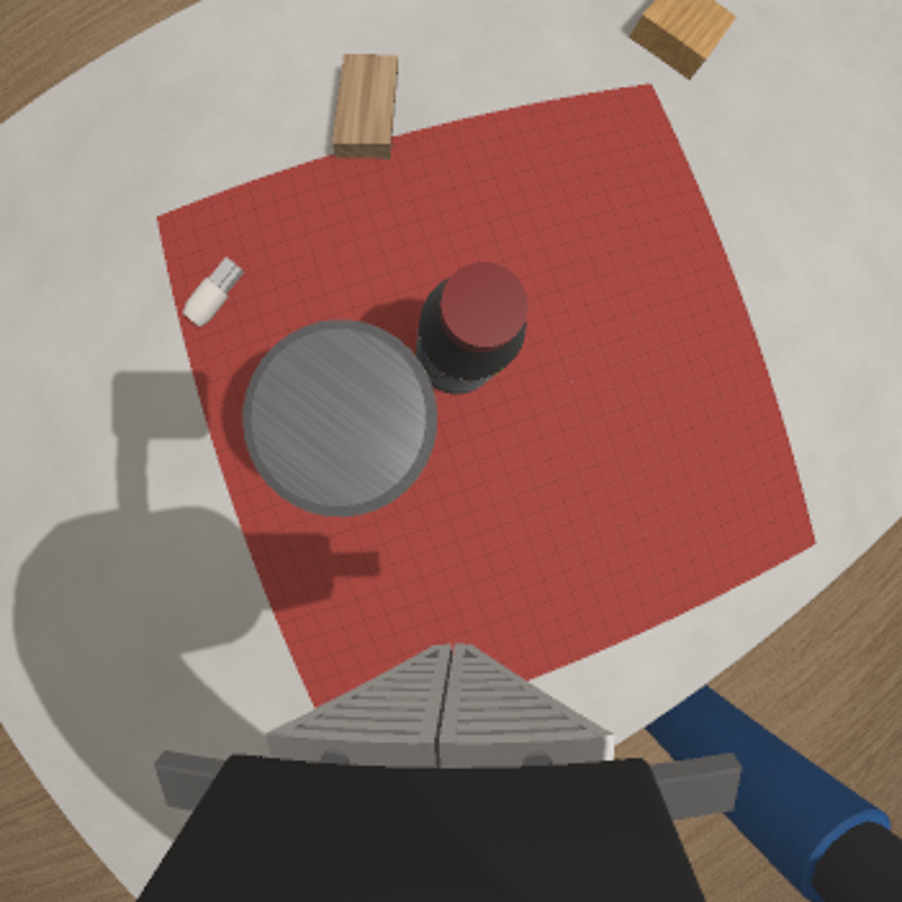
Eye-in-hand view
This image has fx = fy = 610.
| the plug at (212, 294) L/R of the fingertips | left |
| Cam-frame TCP up/down to face the block at (366, 106) | up |
| required lateral move for the can at (340, 417) | left |
| Cam-frame TCP up/down to face the block at (682, 26) | up |
